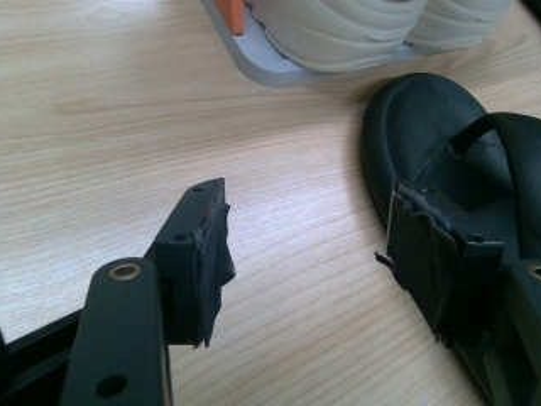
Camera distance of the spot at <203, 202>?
9.1 cm
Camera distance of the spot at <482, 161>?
22.0 cm
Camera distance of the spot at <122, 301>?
6.3 cm
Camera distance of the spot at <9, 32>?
18.1 cm
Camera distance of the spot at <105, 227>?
15.8 cm
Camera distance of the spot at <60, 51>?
18.6 cm
